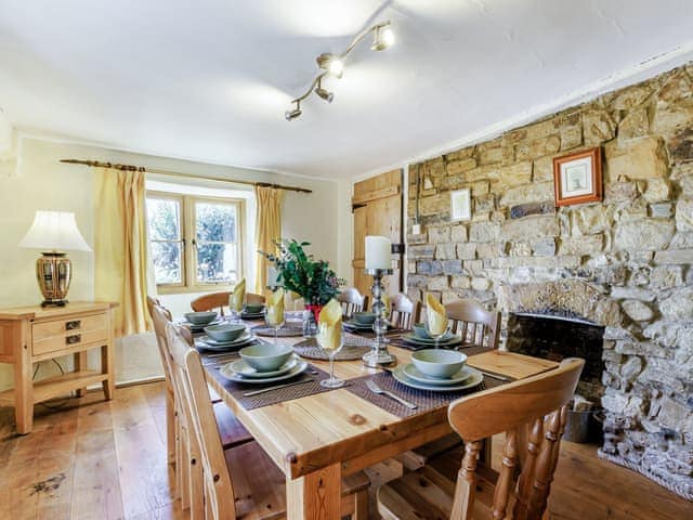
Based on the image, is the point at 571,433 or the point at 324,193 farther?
the point at 324,193

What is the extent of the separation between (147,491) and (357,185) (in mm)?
3480

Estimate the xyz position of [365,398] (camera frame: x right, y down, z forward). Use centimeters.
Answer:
(6, 41, 100)

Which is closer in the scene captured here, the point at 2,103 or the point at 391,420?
the point at 391,420

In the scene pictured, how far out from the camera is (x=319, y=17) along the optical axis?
144 centimetres

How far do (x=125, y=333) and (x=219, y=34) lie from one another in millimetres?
2659

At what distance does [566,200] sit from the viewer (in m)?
2.17

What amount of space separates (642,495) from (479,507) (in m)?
1.33

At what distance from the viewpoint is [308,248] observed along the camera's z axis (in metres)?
4.25

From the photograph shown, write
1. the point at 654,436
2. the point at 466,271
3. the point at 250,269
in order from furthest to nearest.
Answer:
the point at 250,269
the point at 466,271
the point at 654,436

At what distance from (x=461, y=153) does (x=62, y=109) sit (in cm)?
300

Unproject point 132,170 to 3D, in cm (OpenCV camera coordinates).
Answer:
(-195, -81, 309)

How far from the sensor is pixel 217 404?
5.55 feet

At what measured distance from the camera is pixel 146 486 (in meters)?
1.75

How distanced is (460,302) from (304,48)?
5.06ft

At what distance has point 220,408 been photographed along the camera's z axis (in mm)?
1608

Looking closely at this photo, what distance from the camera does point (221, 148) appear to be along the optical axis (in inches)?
124

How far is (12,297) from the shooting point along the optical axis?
107 inches

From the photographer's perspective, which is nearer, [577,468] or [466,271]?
[577,468]

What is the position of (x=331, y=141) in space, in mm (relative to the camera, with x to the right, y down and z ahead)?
(-129, -1042, 2986)

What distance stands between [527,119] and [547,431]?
228 centimetres

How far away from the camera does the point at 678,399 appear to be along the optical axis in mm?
1703

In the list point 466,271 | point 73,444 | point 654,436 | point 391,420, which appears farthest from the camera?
point 466,271
